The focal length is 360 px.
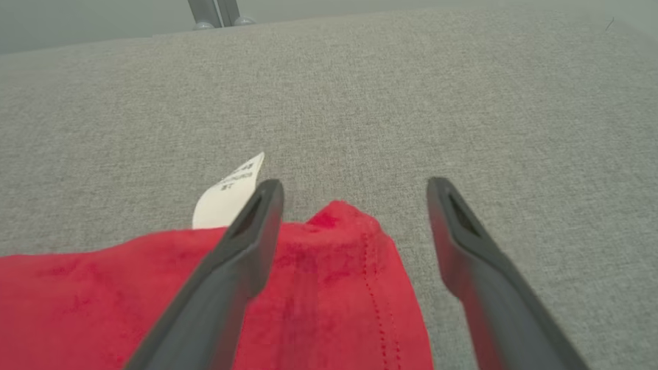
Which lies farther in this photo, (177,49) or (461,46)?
(177,49)

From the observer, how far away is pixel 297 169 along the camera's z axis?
0.19m

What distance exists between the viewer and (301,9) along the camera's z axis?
1.932 feet

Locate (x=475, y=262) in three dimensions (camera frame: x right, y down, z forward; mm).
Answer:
(32, 17, 79)

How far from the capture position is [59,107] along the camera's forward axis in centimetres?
24.0

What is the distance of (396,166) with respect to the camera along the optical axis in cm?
19.1

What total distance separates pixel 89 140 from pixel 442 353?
8.55 inches

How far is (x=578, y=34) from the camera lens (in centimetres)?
28.2

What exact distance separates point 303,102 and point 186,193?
0.09 m

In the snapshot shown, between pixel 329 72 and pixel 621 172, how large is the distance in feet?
0.60

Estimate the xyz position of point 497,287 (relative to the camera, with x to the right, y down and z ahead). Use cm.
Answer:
(3.4, 2.0, 7.3)

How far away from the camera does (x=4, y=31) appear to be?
1.863 ft

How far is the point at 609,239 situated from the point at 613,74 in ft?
0.49

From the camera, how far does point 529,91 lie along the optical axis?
230mm

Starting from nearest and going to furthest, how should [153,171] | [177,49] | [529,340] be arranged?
1. [529,340]
2. [153,171]
3. [177,49]

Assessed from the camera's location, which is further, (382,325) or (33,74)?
(33,74)

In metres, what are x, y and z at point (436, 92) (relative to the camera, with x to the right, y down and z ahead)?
(0.070, -0.060, 0.231)

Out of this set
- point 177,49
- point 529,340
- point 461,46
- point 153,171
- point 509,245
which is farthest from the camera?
point 177,49

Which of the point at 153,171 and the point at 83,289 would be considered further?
the point at 153,171

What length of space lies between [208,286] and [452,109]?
188 millimetres

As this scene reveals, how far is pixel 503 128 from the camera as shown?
8.16 inches

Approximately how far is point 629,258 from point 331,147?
0.15 metres

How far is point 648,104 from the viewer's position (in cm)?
22.0
